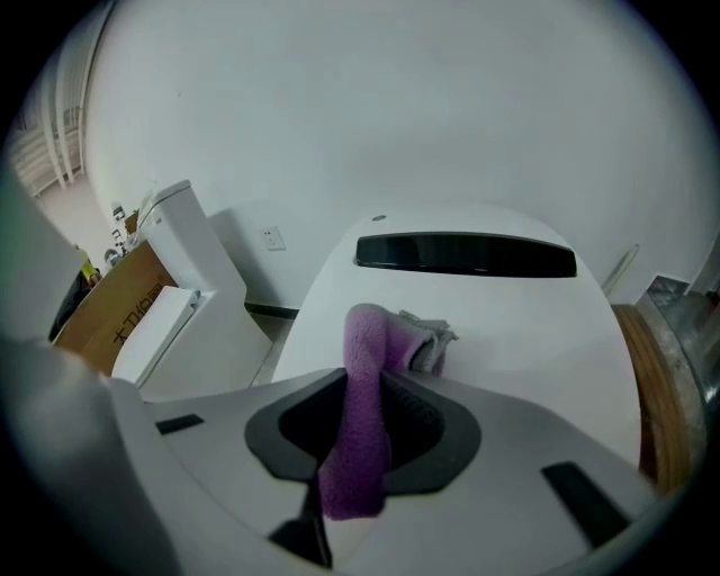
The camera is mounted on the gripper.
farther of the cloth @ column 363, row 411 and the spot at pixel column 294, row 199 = spot at pixel column 294, row 199
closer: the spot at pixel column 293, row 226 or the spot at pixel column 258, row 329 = spot at pixel column 293, row 226
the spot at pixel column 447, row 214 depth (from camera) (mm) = 229
